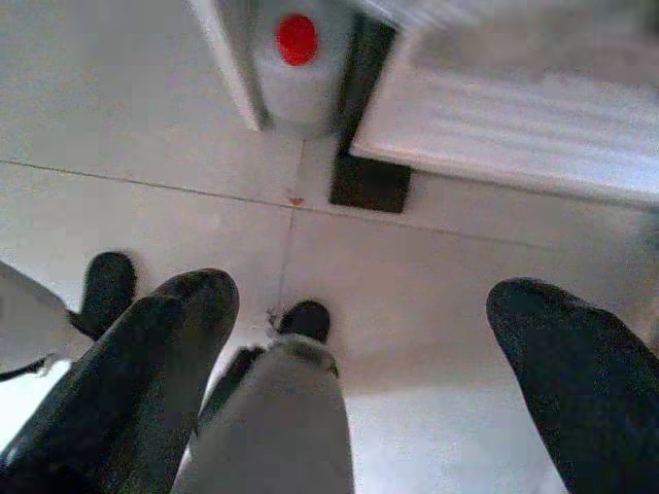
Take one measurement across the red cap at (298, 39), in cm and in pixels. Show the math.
Real size ≈ 4.0 cm
Edge pixels: (275, 39), (317, 39)
Size in pixels = 317 - 275 = 42 px
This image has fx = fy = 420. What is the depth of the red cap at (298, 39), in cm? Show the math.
Distance from the camera = focal length * real size / size in pixels = 420 * 4.0 / 42 = 40.0 cm
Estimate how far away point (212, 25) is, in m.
0.347
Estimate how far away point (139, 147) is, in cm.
61.8
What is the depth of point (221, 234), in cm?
62.2
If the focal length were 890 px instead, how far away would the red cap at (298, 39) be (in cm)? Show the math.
Distance from the camera = focal length * real size / size in pixels = 890 * 4.0 / 42 = 84.8 cm
